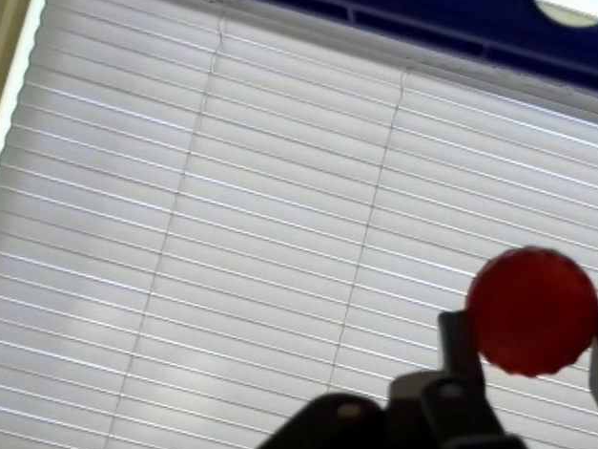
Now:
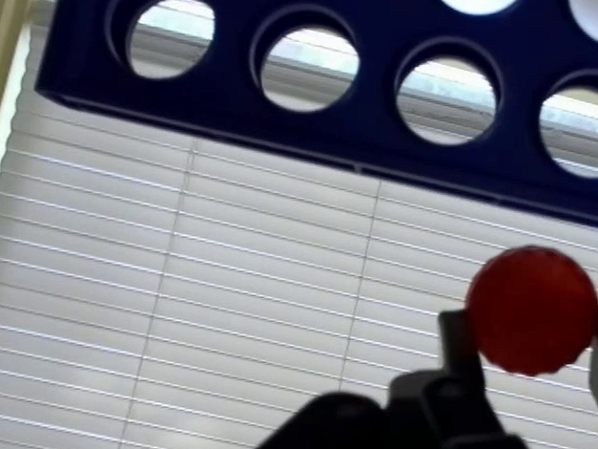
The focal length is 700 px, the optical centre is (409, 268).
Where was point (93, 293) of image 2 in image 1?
[104, 229]
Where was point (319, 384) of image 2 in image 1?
[323, 329]
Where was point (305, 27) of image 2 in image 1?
out of view
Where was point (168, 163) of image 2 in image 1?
[181, 104]
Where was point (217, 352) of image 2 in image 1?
[223, 293]
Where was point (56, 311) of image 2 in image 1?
[67, 245]
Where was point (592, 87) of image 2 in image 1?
out of view
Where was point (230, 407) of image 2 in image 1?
[233, 346]
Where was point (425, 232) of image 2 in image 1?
[433, 183]
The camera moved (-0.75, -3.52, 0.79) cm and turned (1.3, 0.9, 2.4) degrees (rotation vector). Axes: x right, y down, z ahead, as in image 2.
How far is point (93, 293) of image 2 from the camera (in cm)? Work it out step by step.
Match in image 1: (104, 229)
Lens distortion: small
Without the rotation = (104, 229) rotated by (-1.3, -0.9, -2.4) degrees = (90, 258)
Disparity in y = 258 − 293 = -35 px
Pixels from centre = 258 − 268 = -10 px
Depth = (focal length × move down − pixels from centre × move ahead) ÷ disparity = (700 × (-3.52) − (-10) × 0.79) ÷ (-35) = (-2464 − (-7.9)) ÷ (-35) = -2456.1 ÷ (-35) = 70.2 cm
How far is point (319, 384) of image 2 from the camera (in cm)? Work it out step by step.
Match in image 1: (323, 329)
Lens distortion: small
Without the rotation = (323, 329) rotated by (-1.3, -0.9, -2.4) degrees = (315, 349)
Disparity in y = 349 − 384 = -35 px
Pixels from centre = 349 − 268 = 81 px
Depth = (focal length × move down − pixels from centre × move ahead) ÷ disparity = (700 × (-3.52) − 81 × 0.79) ÷ (-35) = (-2464 − 63.99) ÷ (-35) = -2527.99 ÷ (-35) = 72.2 cm
